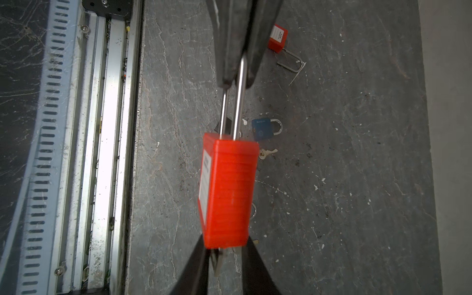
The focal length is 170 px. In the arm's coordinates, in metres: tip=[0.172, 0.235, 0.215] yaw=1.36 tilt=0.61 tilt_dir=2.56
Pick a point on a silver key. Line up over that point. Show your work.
Silver key: pixel (216, 263)
Where the gripper would land: (195, 189)
Offset right in the image ≈ -0.009 m, ignoring height (the point only appears right of the landing spot because of the viewpoint)
Offset up in the image ≈ 0.002 m
Image right, in the arm's axes = (cos(yaw), sin(yaw)) = (cos(1.36), sin(1.36)) = (0.209, 0.978)
Image up, in the arm's axes = (-sin(yaw), cos(yaw)) = (-0.978, 0.209)
Move = offset right × image right + offset up × image up = -0.009 × (0.209, 0.978) + 0.002 × (-0.978, 0.209) = (-0.004, -0.008) m
New position = tip + move = (0.172, 0.235) + (-0.004, -0.008) = (0.168, 0.227) m
Distance to move = √((-0.004)² + (-0.008)²) = 0.009 m
Lined up already (within 0.02 m)? 0.009 < 0.02, so yes
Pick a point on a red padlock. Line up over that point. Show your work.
Red padlock: pixel (227, 194)
Where the gripper would land: (195, 189)
Offset right in the image ≈ -0.004 m
Offset up in the image ≈ 0.030 m, ignoring height (the point only appears below the landing spot because of the viewpoint)
Image right, in the arm's axes = (cos(yaw), sin(yaw)) = (cos(1.36), sin(1.36)) = (0.209, 0.978)
Image up, in the arm's axes = (-sin(yaw), cos(yaw)) = (-0.978, 0.209)
Move = offset right × image right + offset up × image up = -0.004 × (0.209, 0.978) + 0.030 × (-0.978, 0.209) = (-0.030, 0.002) m
New position = tip + move = (0.172, 0.235) + (-0.030, 0.002) = (0.142, 0.237) m
Distance to move = √((-0.030)² + 0.002²) = 0.030 m
Lined up already (within 0.02 m)? 0.030 ≥ 0.02, so no
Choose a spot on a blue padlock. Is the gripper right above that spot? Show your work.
Blue padlock: pixel (263, 128)
Where the gripper would land: (195, 189)
Offset right in the image ≈ 0.125 m
Offset up in the image ≈ 0.105 m
Image right, in the arm's axes = (cos(yaw), sin(yaw)) = (cos(1.36), sin(1.36)) = (0.209, 0.978)
Image up, in the arm's axes = (-sin(yaw), cos(yaw)) = (-0.978, 0.209)
Move = offset right × image right + offset up × image up = 0.125 × (0.209, 0.978) + 0.105 × (-0.978, 0.209) = (-0.077, 0.144) m
New position = tip + move = (0.172, 0.235) + (-0.077, 0.144) = (0.095, 0.379) m
Distance to move = √((-0.077)² + 0.144²) = 0.163 m
Lined up (within 0.02 m)? 0.163 ≥ 0.02, so no
